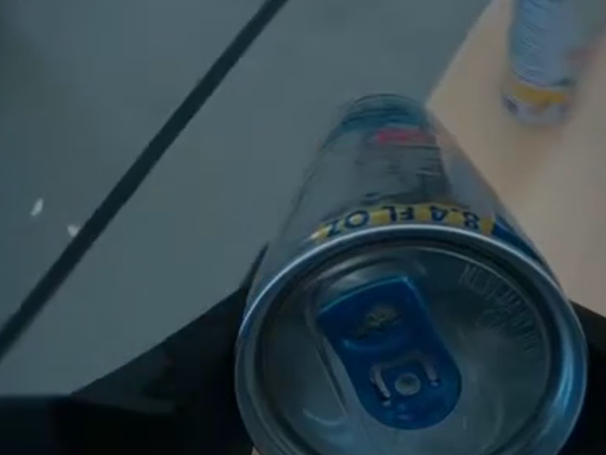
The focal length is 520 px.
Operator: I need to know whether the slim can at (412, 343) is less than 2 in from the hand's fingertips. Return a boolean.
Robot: true
